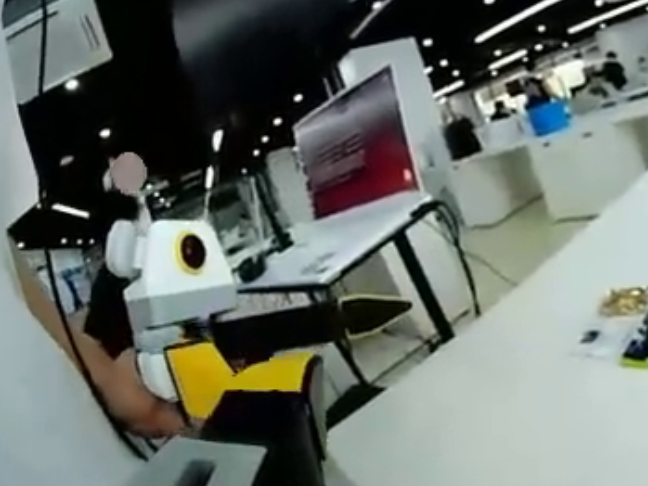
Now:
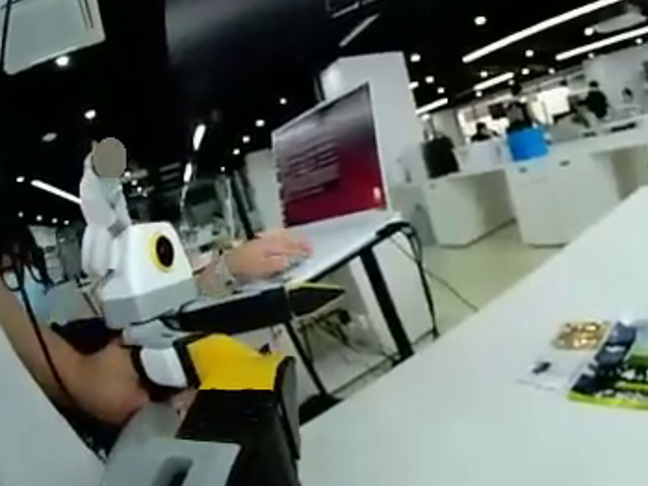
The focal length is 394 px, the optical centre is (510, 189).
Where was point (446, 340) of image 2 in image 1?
[488, 317]
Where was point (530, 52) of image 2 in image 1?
[542, 28]
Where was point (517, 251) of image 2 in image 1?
[546, 226]
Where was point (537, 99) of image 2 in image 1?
[553, 73]
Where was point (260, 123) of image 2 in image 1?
[278, 121]
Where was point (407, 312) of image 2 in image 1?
[445, 293]
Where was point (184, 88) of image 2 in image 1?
[199, 94]
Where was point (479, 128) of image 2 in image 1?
[498, 107]
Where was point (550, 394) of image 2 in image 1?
[601, 362]
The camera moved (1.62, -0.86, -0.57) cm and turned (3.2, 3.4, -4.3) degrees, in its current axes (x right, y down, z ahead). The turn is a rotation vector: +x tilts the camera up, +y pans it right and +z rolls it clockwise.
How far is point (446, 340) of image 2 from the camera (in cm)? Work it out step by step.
Same point in image 1: (488, 317)
Lens distortion: too large to triangulate
Estimated depth ≈ 55.4 cm
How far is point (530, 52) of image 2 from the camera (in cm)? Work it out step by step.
Same point in image 1: (542, 28)
Lens distortion: too large to triangulate
Estimated depth ≈ 497.2 cm
